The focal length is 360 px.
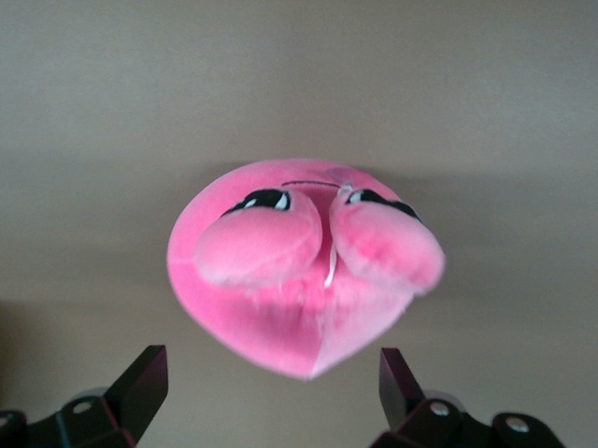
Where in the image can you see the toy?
(305,267)

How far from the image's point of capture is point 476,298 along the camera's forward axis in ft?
1.131

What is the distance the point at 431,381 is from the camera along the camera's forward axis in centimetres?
36.9

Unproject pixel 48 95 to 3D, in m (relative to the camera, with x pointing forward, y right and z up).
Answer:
(0.295, -0.209, 0.107)

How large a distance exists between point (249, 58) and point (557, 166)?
278 millimetres

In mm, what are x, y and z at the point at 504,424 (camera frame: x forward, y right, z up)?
(96, 54, -54)

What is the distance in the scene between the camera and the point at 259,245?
0.485 ft

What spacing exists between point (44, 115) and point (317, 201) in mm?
256

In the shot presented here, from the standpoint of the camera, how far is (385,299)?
8.36 inches

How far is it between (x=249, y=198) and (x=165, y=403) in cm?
31.0

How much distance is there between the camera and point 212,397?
1.226ft

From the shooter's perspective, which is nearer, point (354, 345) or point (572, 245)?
point (354, 345)

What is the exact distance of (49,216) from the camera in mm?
322

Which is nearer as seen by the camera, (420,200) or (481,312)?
(420,200)

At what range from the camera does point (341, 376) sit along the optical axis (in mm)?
367

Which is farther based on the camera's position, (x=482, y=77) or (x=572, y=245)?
(x=572, y=245)

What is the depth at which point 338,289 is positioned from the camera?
0.647ft

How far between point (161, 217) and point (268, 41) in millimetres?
175
